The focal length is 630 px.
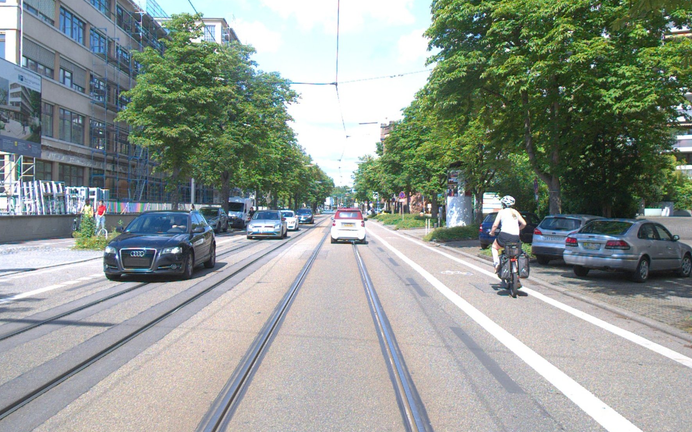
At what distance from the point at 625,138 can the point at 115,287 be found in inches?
917

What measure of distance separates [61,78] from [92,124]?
4376mm

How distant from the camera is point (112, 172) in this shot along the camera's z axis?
6015 cm

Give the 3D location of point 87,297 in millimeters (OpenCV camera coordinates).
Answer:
(-4437, 1334, 10857)

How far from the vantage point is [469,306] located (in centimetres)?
1032

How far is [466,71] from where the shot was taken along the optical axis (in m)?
25.9

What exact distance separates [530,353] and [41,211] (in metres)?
27.8

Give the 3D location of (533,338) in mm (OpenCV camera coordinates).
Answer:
(2328, 1457, 7825)

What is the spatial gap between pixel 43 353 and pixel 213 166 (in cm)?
3869

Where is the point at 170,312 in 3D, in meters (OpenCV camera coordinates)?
(-2.59, 1.36, 9.34)

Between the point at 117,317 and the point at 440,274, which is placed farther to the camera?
the point at 440,274

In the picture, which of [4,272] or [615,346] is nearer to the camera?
[615,346]

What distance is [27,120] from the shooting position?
1056 inches

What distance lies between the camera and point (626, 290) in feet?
42.3

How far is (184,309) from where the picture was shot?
958 centimetres

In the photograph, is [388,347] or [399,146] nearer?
[388,347]

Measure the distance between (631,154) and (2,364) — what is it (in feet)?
82.7

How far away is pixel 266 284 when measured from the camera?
501 inches

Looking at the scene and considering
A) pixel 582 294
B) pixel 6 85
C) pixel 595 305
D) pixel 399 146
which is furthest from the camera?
pixel 399 146

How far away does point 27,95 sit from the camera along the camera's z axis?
26.9 metres

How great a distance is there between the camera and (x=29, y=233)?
2602 cm

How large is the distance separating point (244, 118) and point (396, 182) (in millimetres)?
37476

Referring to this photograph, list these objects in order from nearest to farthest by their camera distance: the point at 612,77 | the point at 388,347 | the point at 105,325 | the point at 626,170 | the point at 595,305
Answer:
1. the point at 388,347
2. the point at 105,325
3. the point at 595,305
4. the point at 612,77
5. the point at 626,170
